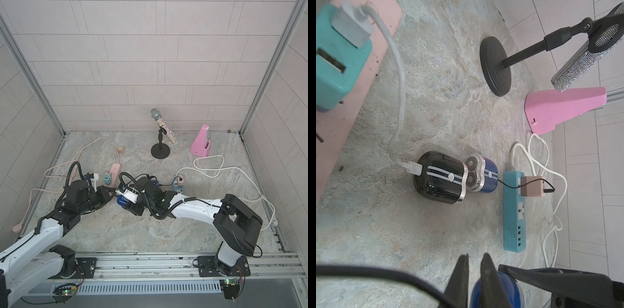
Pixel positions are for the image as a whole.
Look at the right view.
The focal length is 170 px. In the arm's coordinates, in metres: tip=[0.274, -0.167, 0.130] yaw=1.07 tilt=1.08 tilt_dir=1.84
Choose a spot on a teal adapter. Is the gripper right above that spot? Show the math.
Teal adapter: pixel (321, 61)
Going straight down, the gripper lands at: (378, 234)
Gap right in the picture ≈ -0.066 m
Gap up in the picture ≈ 0.100 m
Picture right, in the arm's axes = (cos(yaw), sin(yaw)) = (cos(1.07), sin(1.07)) = (0.480, 0.877)
Picture up, in the arm's axes = (-sin(yaw), cos(yaw)) = (-0.877, 0.480)
Move = gap right × picture right + gap up × picture up = -0.066 × (0.480, 0.877) + 0.100 × (-0.877, 0.480) = (-0.119, -0.010) m
New position = tip + move = (0.274, -0.167) + (-0.119, -0.010) = (0.155, -0.177) m
Distance to move = √((-0.119)² + (-0.010)²) = 0.119 m
Lined up (within 0.02 m)? 0.119 ≥ 0.02, so no
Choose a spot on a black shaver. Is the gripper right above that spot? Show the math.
Black shaver: pixel (439, 176)
Going straight down, the gripper lands at: (378, 234)
Gap right in the picture ≈ 0.052 m
Gap up in the picture ≈ 0.053 m
Picture right, in the arm's axes = (cos(yaw), sin(yaw)) = (cos(1.07), sin(1.07)) = (0.480, 0.877)
Picture up, in the arm's axes = (-sin(yaw), cos(yaw)) = (-0.877, 0.480)
Move = gap right × picture right + gap up × picture up = 0.052 × (0.480, 0.877) + 0.053 × (-0.877, 0.480) = (-0.022, 0.071) m
New position = tip + move = (0.274, -0.167) + (-0.022, 0.071) = (0.252, -0.096) m
Distance to move = √((-0.022)² + 0.071²) = 0.074 m
Lined up (within 0.02 m)? 0.074 ≥ 0.02, so no
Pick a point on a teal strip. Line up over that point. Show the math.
Teal strip: pixel (513, 214)
Going straight down, the gripper lands at: (378, 234)
Gap right in the picture ≈ 0.256 m
Gap up in the picture ≈ 0.000 m
Picture right, in the arm's axes = (cos(yaw), sin(yaw)) = (cos(1.07), sin(1.07)) = (0.480, 0.877)
Picture up, in the arm's axes = (-sin(yaw), cos(yaw)) = (-0.877, 0.480)
Move = gap right × picture right + gap up × picture up = 0.256 × (0.480, 0.877) + 0.000 × (-0.877, 0.480) = (0.123, 0.225) m
New position = tip + move = (0.274, -0.167) + (0.123, 0.225) = (0.397, 0.058) m
Distance to move = √(0.123² + 0.225²) = 0.256 m
Lined up to begin with (within 0.02 m)? 0.256 ≥ 0.02, so no
